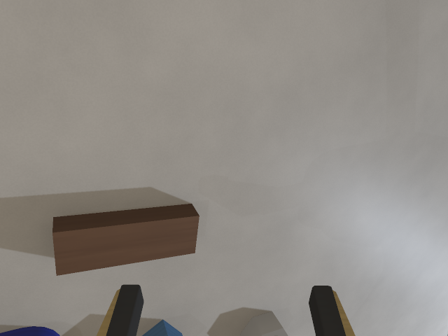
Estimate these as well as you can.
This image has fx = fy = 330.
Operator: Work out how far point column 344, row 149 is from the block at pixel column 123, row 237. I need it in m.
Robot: It's about 0.152 m.
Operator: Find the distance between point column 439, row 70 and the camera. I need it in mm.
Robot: Estimated at 230 mm.
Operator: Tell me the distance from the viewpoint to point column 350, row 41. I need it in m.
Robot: 0.191 m from the camera.
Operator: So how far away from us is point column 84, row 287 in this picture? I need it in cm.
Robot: That's 19.0 cm.
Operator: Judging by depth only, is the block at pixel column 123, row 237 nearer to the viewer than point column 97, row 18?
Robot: no
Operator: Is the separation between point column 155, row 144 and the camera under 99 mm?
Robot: no
